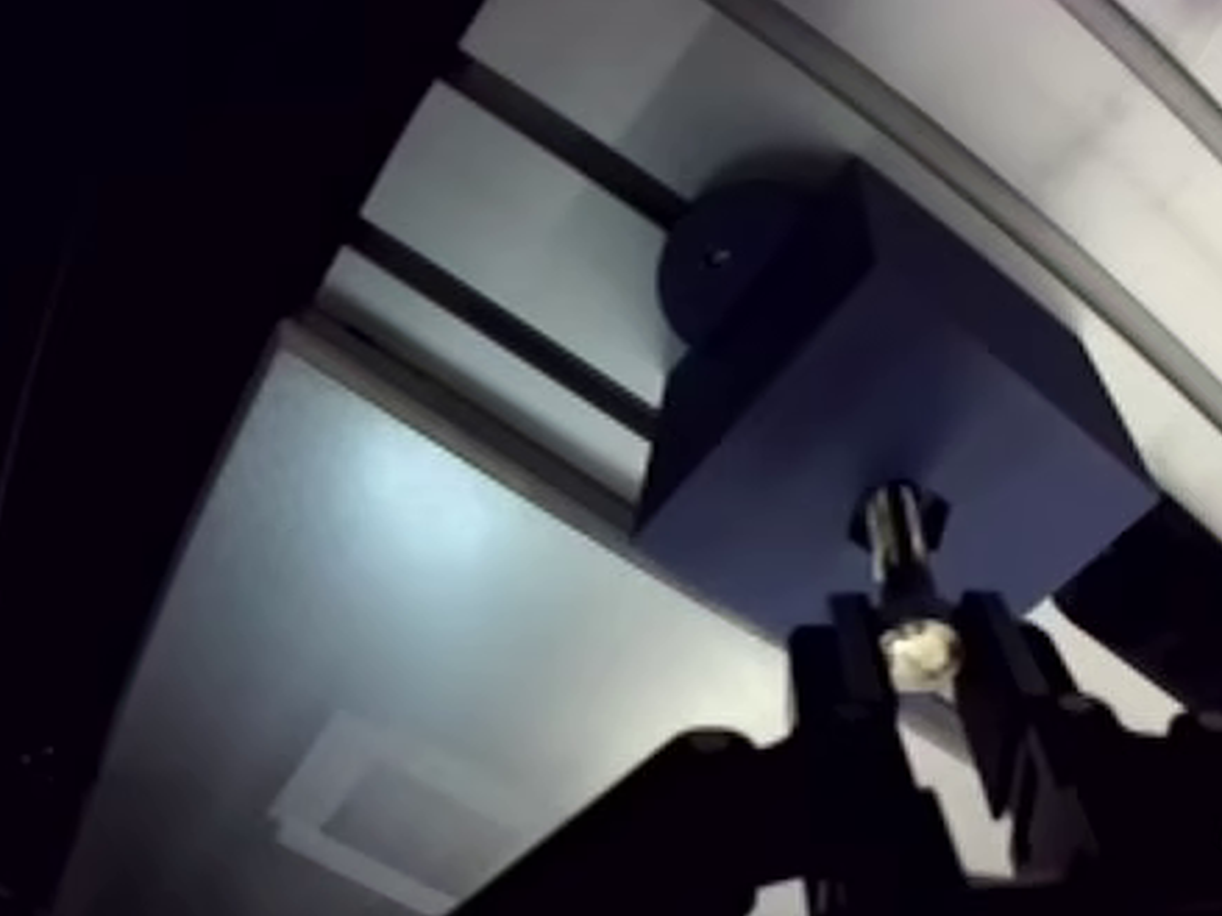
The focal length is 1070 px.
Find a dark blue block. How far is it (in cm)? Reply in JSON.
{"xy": [878, 368], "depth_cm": 18.5}
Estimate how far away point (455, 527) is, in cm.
28.3
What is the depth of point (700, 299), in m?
0.242
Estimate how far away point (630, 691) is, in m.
0.315
